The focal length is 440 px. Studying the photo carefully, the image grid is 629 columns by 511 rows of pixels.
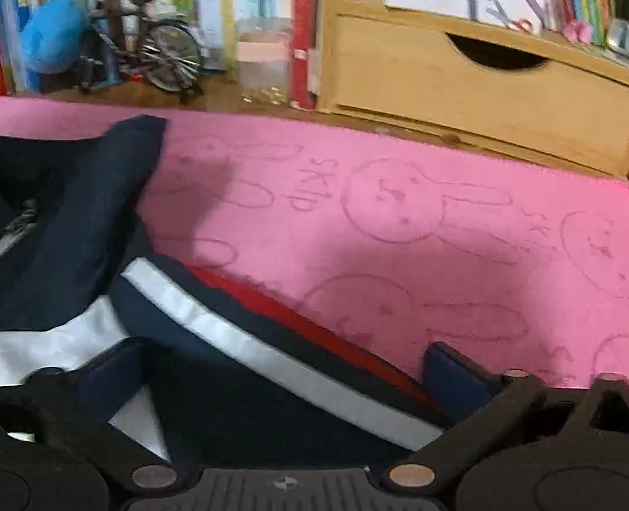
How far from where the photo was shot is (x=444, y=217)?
0.742ft

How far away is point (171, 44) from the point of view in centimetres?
33.6

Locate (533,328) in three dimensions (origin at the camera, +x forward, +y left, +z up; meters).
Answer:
(0.170, -0.095, -0.032)

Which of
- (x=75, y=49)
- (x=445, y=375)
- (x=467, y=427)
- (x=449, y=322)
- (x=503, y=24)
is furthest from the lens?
(x=75, y=49)

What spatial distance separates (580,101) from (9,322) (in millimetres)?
351

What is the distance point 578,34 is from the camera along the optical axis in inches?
9.94

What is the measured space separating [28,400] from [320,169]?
209mm

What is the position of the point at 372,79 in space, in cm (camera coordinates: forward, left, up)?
(29.1, -4.3, 12.4)

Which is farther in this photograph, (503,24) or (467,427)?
(503,24)

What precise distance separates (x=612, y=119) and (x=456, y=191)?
13.9cm

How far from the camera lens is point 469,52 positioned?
259 millimetres

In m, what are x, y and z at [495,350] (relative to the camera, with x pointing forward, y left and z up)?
(0.161, -0.073, -0.038)

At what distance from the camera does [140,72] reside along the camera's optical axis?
1.157 feet

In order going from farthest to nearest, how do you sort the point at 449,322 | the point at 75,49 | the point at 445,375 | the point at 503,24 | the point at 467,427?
the point at 75,49 > the point at 503,24 > the point at 449,322 > the point at 445,375 > the point at 467,427

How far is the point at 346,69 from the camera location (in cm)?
29.4

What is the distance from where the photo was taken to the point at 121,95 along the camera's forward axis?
0.35 meters

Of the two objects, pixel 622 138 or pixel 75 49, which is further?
pixel 75 49

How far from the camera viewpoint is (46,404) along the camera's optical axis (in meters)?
0.07

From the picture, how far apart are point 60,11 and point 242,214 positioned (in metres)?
0.29

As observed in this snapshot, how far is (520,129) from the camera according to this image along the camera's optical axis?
0.27 meters

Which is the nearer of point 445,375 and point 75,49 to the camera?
point 445,375

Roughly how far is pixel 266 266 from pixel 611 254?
0.19m

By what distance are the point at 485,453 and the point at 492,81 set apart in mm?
265
